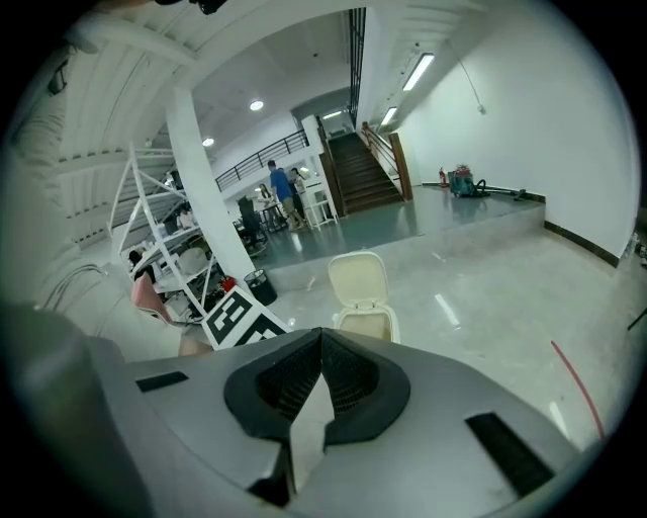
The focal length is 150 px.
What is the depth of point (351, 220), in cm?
242.9
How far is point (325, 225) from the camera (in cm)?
270.4
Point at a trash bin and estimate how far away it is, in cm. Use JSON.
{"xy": [261, 288], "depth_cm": 143.5}
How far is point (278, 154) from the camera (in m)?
5.909
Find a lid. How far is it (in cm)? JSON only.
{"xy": [358, 274], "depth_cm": 48.8}
